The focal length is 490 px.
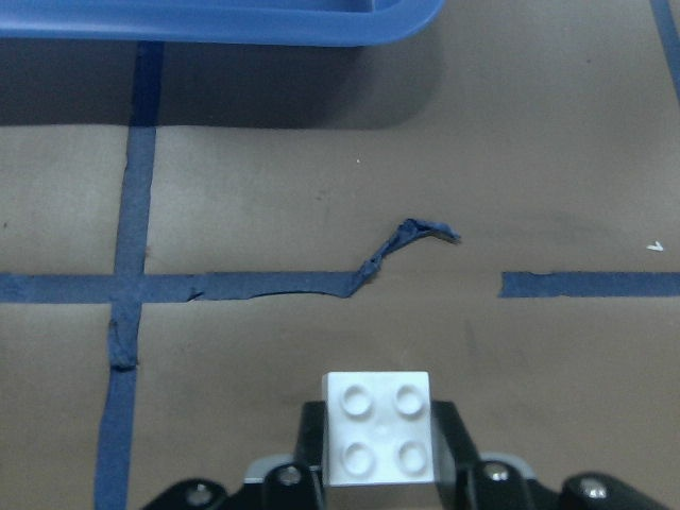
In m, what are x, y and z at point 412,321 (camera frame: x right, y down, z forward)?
(0.026, 0.024, 0.179)

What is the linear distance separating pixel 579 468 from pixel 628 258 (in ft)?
0.276

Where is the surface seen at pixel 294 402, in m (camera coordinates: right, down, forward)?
(-0.016, 0.049, 0.166)

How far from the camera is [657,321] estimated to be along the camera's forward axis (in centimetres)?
19.2

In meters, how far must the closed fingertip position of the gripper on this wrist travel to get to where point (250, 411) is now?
0.043

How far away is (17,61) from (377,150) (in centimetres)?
14.2

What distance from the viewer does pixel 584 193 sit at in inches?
8.08

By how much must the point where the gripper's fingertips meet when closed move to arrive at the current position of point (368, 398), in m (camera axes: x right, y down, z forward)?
(-0.004, -0.014, -0.011)

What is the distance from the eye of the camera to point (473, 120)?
8.24 inches

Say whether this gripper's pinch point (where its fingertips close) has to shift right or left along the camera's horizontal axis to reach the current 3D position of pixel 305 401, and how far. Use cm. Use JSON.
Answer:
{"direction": "left", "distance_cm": 2.4}

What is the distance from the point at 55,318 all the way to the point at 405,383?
11.7 centimetres

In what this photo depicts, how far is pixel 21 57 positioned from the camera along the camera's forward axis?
0.187m

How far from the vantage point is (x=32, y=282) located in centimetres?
16.6

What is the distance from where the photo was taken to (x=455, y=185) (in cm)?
19.8

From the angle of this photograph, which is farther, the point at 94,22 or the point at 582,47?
the point at 582,47

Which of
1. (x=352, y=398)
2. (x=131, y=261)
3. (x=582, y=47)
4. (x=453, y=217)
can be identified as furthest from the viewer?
(x=582, y=47)

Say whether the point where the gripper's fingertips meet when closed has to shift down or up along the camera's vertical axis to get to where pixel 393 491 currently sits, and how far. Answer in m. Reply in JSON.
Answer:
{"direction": "down", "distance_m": 0.020}

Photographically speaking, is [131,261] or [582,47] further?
[582,47]

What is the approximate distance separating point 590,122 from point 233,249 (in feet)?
0.537

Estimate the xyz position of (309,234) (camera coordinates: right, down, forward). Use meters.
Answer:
(-0.012, -0.008, 0.184)

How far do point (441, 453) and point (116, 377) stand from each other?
0.344 feet

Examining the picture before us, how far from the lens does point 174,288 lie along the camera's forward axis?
172mm

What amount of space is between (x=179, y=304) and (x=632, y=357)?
16.8 cm

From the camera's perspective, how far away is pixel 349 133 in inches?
7.83

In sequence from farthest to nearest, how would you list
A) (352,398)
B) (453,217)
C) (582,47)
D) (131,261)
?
(582,47) > (453,217) > (131,261) > (352,398)

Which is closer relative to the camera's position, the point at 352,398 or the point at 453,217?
the point at 352,398

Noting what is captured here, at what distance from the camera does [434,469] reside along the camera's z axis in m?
0.144
